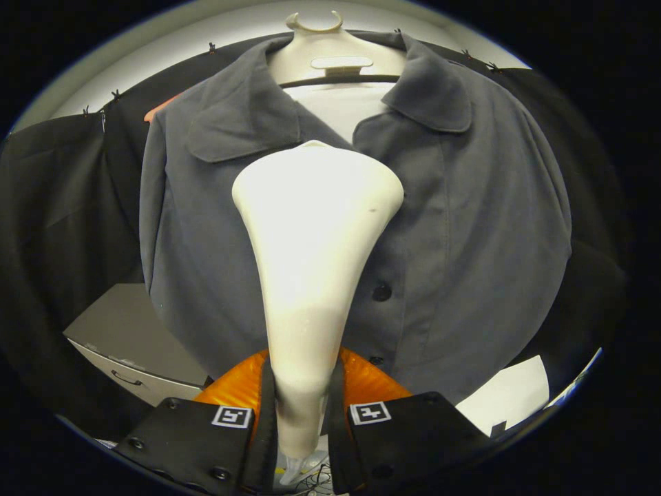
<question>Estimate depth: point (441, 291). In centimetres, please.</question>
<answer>17.2 cm from the camera.</answer>
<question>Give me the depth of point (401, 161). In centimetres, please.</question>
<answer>It's 13.5 cm away.</answer>
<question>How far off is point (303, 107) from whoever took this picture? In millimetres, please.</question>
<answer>Roughly 122 mm from the viewpoint.</answer>
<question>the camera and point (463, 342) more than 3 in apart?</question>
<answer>yes</answer>
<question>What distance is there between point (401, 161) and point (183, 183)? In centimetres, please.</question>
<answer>That's roughly 16.1 cm.</answer>
